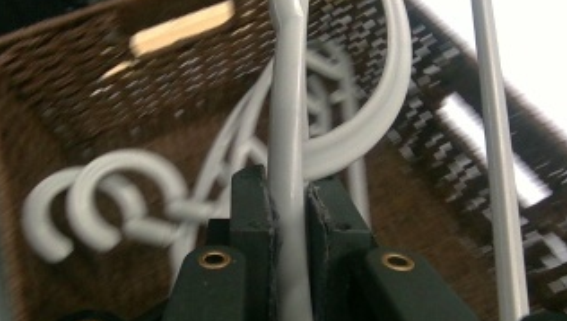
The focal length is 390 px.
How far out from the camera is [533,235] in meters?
0.240

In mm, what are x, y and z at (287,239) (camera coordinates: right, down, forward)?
(1, 18, 90)

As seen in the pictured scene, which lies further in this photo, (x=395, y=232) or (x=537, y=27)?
(x=537, y=27)

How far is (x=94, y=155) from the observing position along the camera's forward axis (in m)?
0.325

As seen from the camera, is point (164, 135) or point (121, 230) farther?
point (164, 135)

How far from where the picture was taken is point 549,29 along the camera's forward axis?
16.49 inches

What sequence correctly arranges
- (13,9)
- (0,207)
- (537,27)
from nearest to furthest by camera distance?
1. (0,207)
2. (537,27)
3. (13,9)

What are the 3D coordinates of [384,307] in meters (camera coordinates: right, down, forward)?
(0.016, 0.024, 0.063)

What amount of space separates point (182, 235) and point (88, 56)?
0.150 metres

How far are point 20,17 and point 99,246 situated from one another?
1194 millimetres

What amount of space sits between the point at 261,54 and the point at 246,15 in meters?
0.046

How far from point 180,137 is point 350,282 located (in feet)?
0.929

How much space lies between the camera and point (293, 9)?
0.121 m

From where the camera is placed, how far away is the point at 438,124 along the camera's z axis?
27.7 cm

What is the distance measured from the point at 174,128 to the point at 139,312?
159 millimetres

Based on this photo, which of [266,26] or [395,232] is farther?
[266,26]

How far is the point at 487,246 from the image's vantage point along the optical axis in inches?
11.10

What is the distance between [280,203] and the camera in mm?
94

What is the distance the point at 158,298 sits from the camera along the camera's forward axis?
10.44 inches

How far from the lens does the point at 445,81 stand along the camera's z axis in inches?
10.07

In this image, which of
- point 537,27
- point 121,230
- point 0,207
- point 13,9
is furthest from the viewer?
point 13,9

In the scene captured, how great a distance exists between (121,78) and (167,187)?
118 mm

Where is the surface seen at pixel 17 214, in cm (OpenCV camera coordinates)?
(-13.1, 2.6, 17.9)
